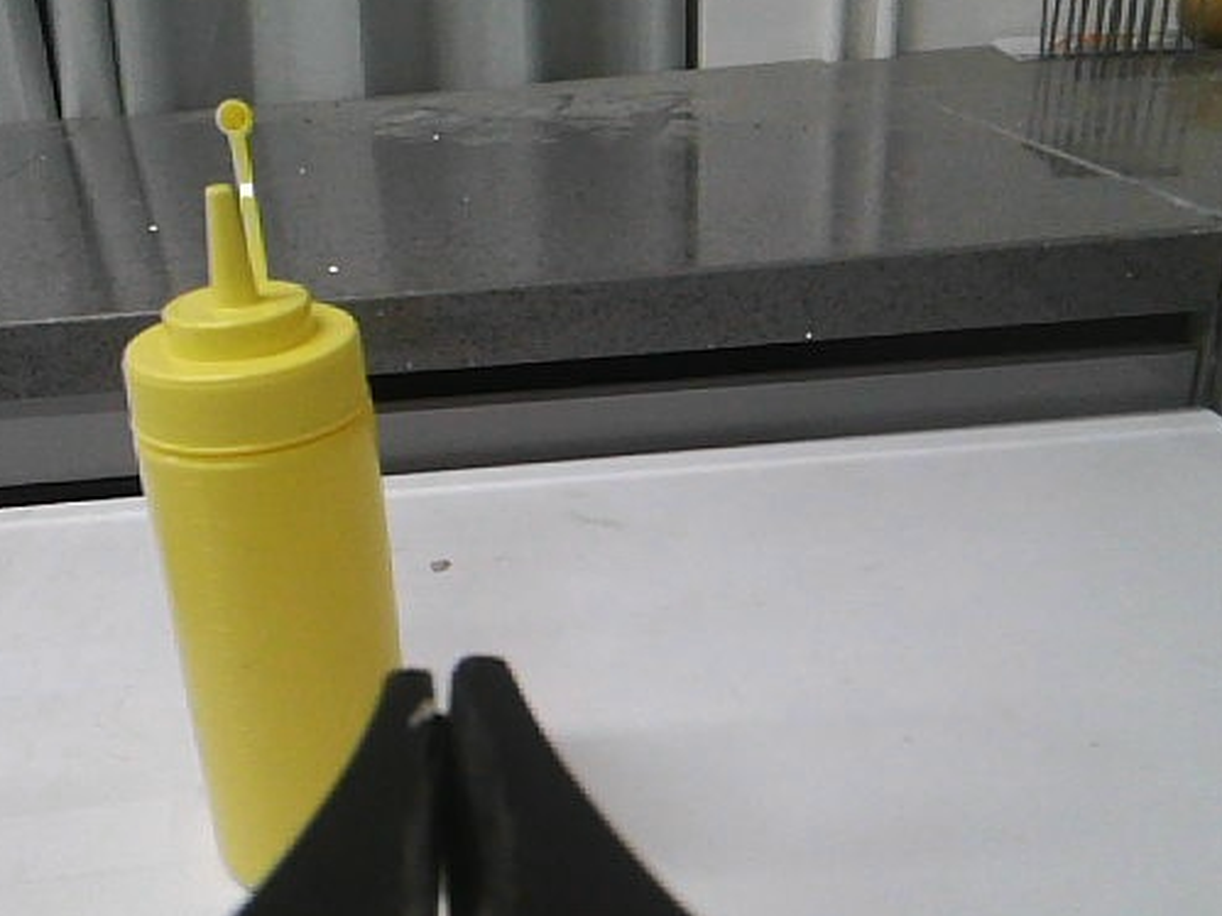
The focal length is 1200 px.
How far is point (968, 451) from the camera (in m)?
0.57
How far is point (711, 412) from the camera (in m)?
0.60
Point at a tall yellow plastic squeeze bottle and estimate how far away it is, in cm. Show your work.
Location: (253, 422)
Opposite edges: (150, 510), (379, 468)
Span in pixels = sqrt((379 - 150)**2 + (510 - 468)**2) = 233 px
True span ~ 6.0 cm
Distance from the camera = focal length * true span / span in pixels = 1200 * 6.0 / 233 = 30.9 cm
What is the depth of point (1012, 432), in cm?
58.8
